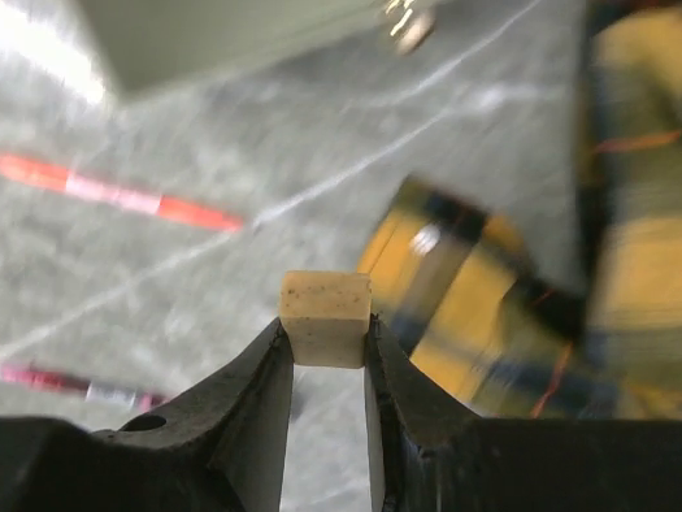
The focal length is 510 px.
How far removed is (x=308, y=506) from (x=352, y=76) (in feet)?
1.080

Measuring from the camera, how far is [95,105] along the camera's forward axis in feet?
0.862

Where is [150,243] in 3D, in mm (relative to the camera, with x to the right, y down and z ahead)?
(-111, -7, 298)

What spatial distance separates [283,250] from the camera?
0.306 metres

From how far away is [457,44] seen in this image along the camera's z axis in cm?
26.2

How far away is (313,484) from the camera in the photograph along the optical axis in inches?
15.60

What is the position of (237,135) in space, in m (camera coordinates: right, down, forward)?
(-0.055, -0.064, 0.274)

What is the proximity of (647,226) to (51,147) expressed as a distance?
307 millimetres

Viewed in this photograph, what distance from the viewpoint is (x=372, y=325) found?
5.26 inches

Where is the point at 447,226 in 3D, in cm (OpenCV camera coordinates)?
(6.2, -1.7, 29.6)

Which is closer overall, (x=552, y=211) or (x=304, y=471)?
(x=552, y=211)

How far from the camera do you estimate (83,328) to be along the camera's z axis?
32.0 cm

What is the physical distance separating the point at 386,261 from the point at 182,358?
14.9 centimetres

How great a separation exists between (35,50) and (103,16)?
106 mm

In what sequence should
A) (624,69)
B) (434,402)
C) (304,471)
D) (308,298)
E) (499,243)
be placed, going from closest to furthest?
(434,402) → (308,298) → (624,69) → (499,243) → (304,471)

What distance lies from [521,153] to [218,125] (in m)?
0.169

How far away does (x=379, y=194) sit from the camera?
0.967 feet

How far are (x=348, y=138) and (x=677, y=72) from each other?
159 mm

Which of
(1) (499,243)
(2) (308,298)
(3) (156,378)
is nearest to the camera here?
(2) (308,298)

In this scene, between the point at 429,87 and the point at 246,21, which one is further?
the point at 429,87

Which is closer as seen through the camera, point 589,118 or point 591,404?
point 589,118

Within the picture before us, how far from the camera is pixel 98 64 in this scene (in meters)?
0.168

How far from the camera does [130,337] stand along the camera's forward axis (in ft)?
1.068
